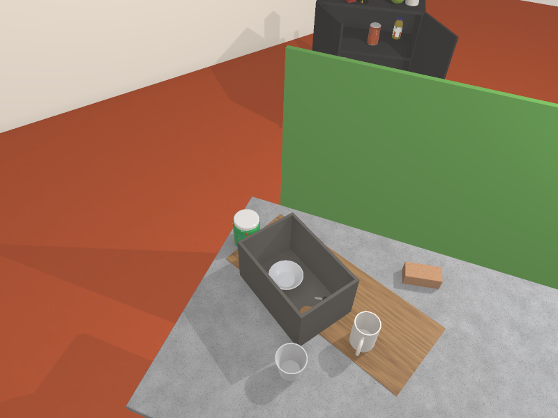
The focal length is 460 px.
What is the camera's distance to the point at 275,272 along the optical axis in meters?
1.444

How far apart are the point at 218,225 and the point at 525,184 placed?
5.268 ft

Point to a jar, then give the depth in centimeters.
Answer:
[245,224], 143.9 centimeters

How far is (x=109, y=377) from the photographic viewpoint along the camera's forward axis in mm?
2054

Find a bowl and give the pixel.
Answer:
(287,274)

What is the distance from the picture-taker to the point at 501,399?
121.2 centimetres

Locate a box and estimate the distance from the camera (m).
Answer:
[422, 275], 1.417 m

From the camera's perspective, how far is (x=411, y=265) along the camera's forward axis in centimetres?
144.1

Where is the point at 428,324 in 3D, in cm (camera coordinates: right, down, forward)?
(43.9, 33.9, 135.2)

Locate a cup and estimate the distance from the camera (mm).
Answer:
[291, 361], 1266 mm

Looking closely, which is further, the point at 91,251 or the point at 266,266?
the point at 91,251

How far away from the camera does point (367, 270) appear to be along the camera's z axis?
147.7 centimetres

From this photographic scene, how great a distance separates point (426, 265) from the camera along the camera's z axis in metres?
1.444

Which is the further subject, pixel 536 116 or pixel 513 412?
pixel 536 116

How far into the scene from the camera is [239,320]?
4.427 ft

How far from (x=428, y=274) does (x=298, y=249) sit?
0.407 metres

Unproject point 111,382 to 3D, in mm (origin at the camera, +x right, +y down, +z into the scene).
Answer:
(-738, 769, 2037)

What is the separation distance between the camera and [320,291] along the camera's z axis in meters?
1.415

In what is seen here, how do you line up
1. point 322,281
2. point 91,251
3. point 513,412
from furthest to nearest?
point 91,251 → point 322,281 → point 513,412

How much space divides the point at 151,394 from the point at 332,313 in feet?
1.721

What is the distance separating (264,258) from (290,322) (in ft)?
0.891
